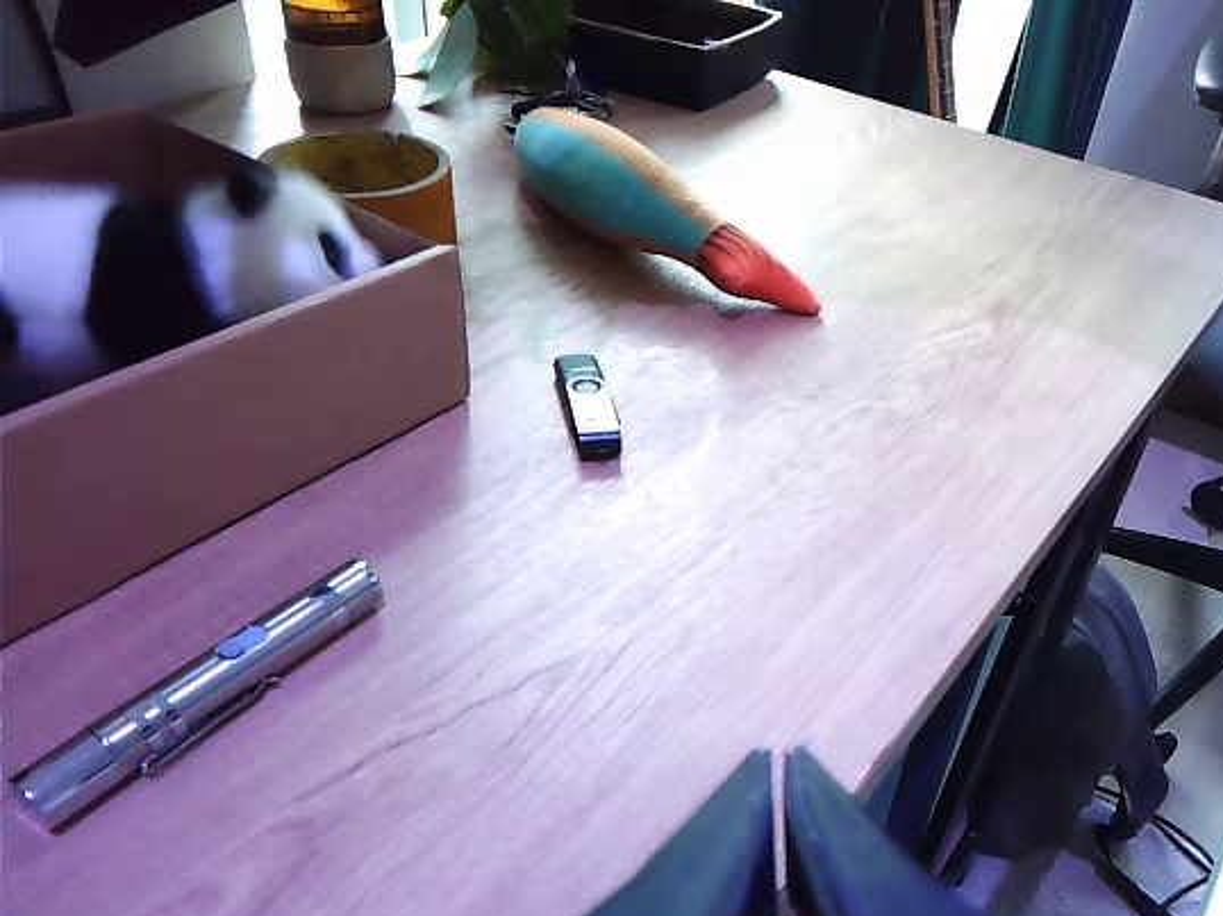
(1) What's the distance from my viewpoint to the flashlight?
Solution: 0.288 m
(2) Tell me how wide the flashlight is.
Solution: 0.018 m
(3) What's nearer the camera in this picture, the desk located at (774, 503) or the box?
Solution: the box
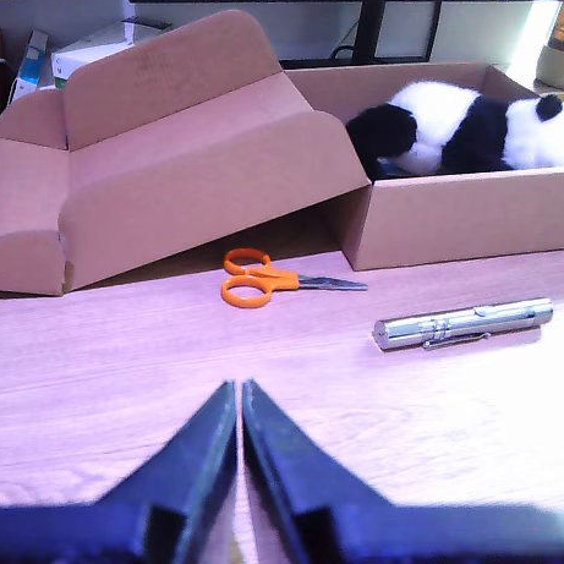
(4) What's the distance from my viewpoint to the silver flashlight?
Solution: 0.322 m
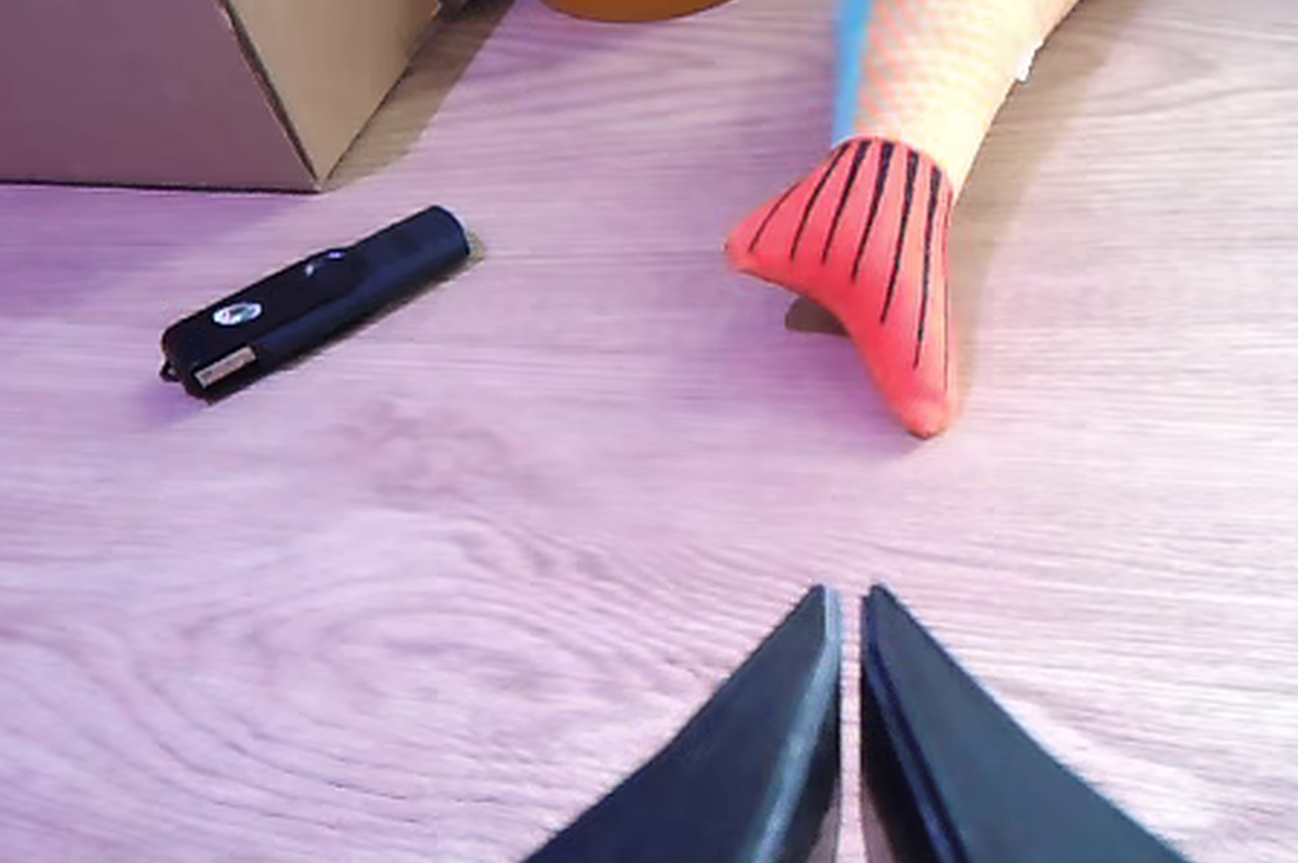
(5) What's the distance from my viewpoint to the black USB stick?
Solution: 0.302 m
